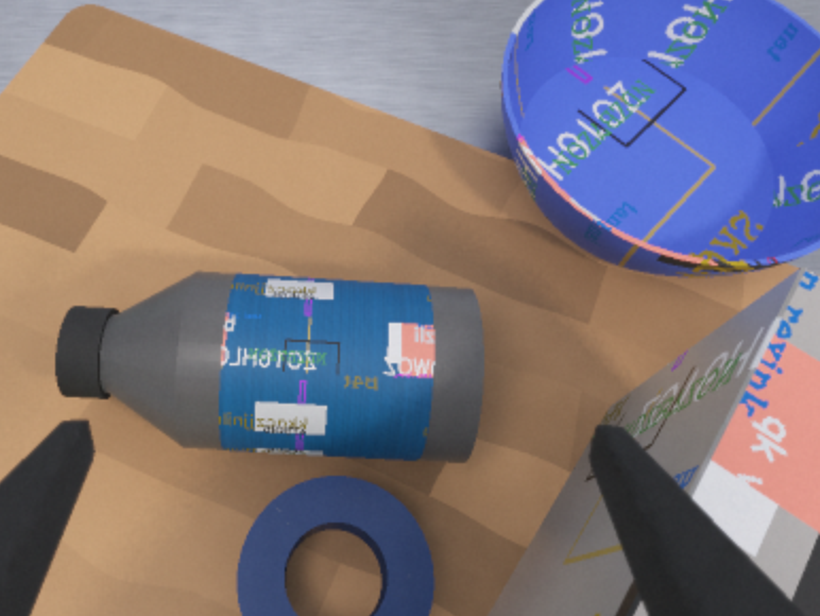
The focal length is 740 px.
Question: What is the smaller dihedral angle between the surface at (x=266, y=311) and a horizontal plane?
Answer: Approx. 13°.

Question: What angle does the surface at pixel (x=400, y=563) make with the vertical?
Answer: Approx. 90°.

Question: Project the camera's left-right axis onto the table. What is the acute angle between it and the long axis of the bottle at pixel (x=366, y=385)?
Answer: Approx. 0°.

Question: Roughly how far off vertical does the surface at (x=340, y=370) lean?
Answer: Approx. 69°.

